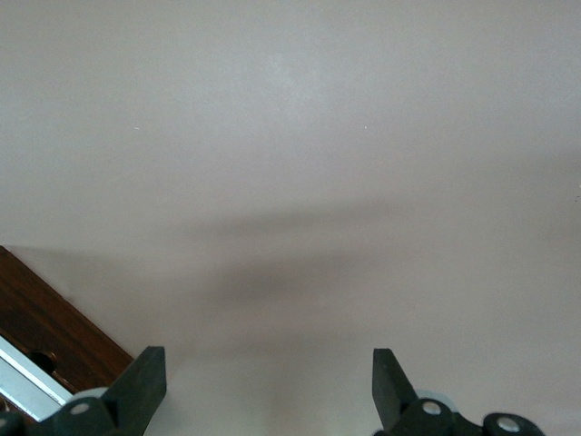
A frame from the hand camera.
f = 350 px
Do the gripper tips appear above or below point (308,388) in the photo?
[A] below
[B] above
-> B
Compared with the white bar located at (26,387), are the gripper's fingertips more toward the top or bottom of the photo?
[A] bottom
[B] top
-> B
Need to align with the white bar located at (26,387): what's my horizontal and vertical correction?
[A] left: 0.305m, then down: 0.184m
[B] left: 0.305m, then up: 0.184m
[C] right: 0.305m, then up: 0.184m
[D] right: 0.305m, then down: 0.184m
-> A
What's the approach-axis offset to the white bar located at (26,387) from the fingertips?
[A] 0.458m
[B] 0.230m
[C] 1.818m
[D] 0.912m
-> B
